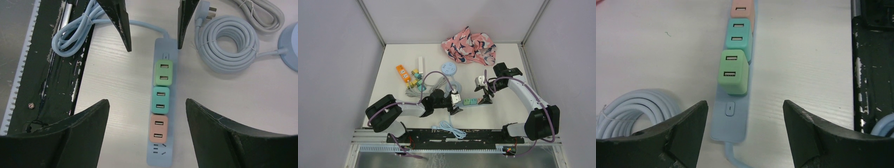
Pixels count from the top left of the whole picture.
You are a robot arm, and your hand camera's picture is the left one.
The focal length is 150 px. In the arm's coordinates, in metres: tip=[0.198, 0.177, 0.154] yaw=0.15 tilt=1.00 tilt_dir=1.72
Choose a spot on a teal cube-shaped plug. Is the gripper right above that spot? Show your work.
Teal cube-shaped plug: pixel (160, 100)
Where the gripper would land: (146, 101)
Error right in the picture ≈ 0.021 m
Error up in the picture ≈ 0.003 m
Picture right, in the arm's axes = (cos(yaw), sin(yaw)) = (cos(0.15), sin(0.15)) = (0.989, 0.149)
Picture up, in the arm's axes = (-sin(yaw), cos(yaw)) = (-0.149, 0.989)
Move = error right × picture right + error up × picture up = 0.021 × (0.989, 0.149) + 0.003 × (-0.149, 0.989) = (0.020, 0.006) m
Target = tip + move = (0.198, 0.177) + (0.020, 0.006) = (0.218, 0.183) m
Length of the move = √(0.020² + 0.006²) = 0.021 m
Lined up (within 0.02 m)? 0.021 ≥ 0.02, so no
